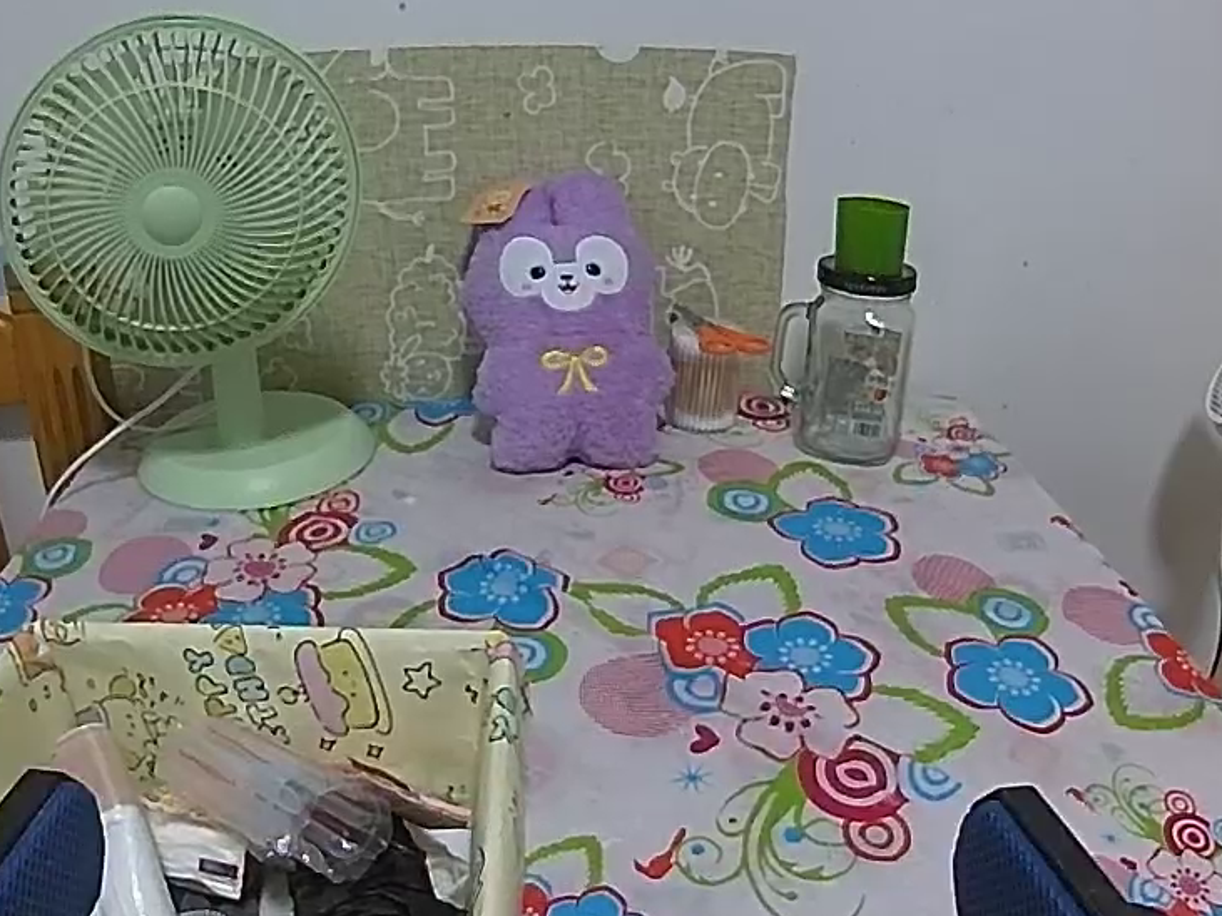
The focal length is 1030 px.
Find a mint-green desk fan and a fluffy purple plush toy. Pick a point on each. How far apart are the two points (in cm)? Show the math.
Mint-green desk fan: at (186, 256), depth: about 55.2 cm
Fluffy purple plush toy: at (565, 338), depth: about 69.7 cm
Offset in the image plane: about 22.2 cm
Depth offset = 69.7 - 55.2 = 14.5 cm
Distance = sqrt(offset in the image plane^2 + depth offset^2) = sqrt(22.2^2 + 14.5^2) = 26.5 cm
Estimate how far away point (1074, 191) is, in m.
0.780
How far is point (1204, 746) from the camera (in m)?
0.423
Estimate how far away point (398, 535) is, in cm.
63.6
